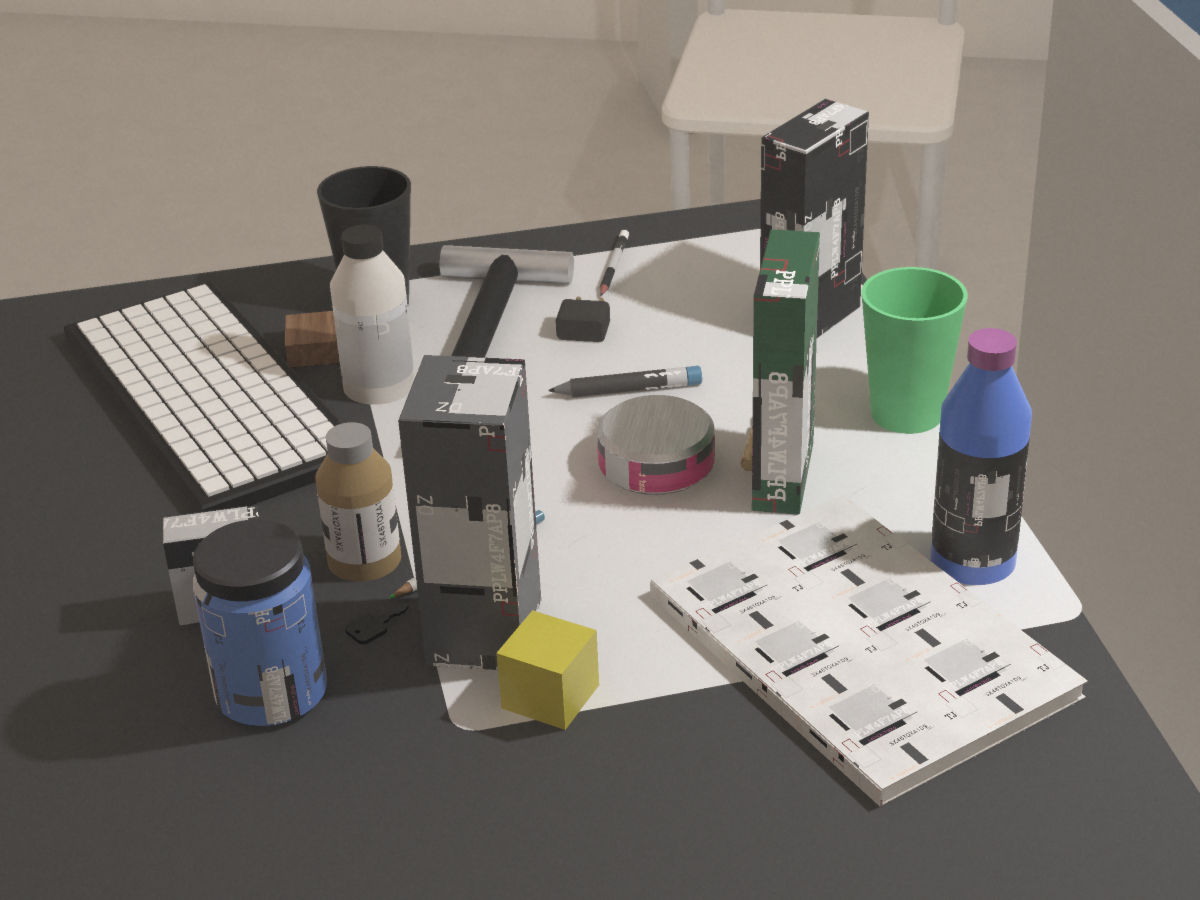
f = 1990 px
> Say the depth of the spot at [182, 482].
Around 4.7 feet.
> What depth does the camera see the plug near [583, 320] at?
Around 5.2 feet.
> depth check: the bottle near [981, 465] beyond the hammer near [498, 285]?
No.
